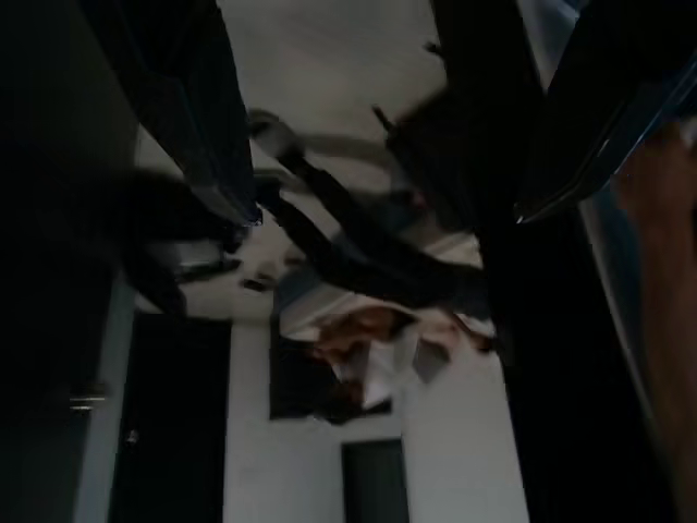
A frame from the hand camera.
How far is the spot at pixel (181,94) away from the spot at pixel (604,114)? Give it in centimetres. 7.0
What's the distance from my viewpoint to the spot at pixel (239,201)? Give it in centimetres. 9.5
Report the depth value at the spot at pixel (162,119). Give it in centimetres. 7.3
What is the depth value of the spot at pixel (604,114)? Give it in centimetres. 7.4
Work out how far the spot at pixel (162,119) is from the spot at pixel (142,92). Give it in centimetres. 0.5
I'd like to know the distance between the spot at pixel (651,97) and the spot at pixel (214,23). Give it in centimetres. 7.2
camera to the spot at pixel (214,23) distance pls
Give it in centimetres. 7.4
